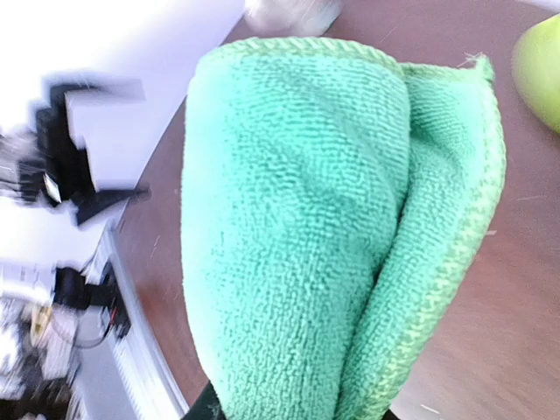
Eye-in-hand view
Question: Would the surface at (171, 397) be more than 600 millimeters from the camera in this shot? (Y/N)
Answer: N

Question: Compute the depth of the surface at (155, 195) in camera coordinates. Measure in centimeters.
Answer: 54.0 centimeters

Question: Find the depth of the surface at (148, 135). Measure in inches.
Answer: 24.9 inches

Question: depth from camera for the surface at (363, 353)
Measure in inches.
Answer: 2.4 inches

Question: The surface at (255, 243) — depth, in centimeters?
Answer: 6.2 centimeters

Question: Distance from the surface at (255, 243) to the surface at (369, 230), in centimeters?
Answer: 2.5 centimeters

